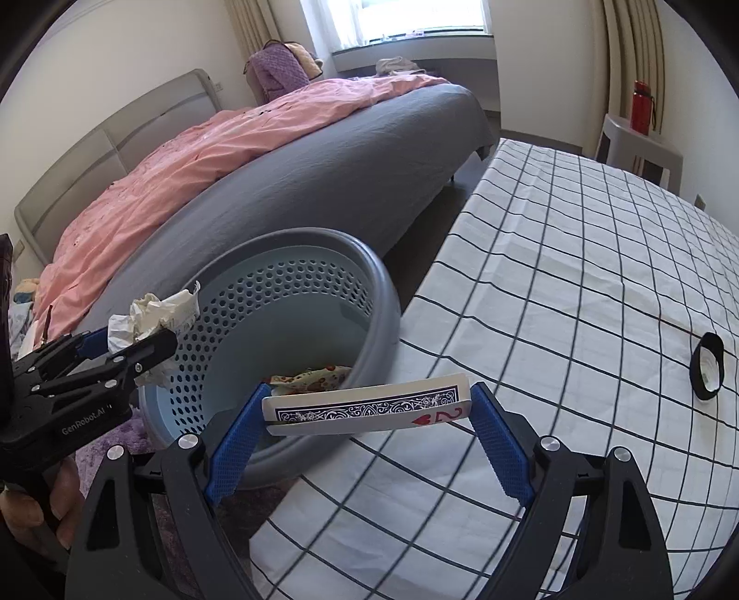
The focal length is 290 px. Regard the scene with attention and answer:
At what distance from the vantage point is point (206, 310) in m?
0.313

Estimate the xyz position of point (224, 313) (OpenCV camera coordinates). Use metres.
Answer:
(-0.189, 0.005, 0.334)

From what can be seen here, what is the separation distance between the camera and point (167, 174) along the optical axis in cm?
47.6

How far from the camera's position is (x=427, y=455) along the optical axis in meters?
0.150

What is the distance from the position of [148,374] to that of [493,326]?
9.73 inches

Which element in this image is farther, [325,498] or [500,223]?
[500,223]

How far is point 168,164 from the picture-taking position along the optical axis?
494mm

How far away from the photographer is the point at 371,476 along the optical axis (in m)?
0.146

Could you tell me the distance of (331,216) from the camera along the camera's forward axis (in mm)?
475

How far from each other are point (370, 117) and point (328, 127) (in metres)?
0.108

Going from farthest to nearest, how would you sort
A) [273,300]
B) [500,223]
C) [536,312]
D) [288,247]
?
[273,300]
[288,247]
[500,223]
[536,312]

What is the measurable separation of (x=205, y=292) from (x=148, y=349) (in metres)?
0.193

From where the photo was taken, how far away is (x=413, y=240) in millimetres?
996

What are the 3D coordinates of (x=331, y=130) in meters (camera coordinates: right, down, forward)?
(-0.080, -0.376, 0.508)

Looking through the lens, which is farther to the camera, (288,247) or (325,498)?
(288,247)

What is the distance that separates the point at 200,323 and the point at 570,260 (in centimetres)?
41.5

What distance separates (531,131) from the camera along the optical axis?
4.498 feet
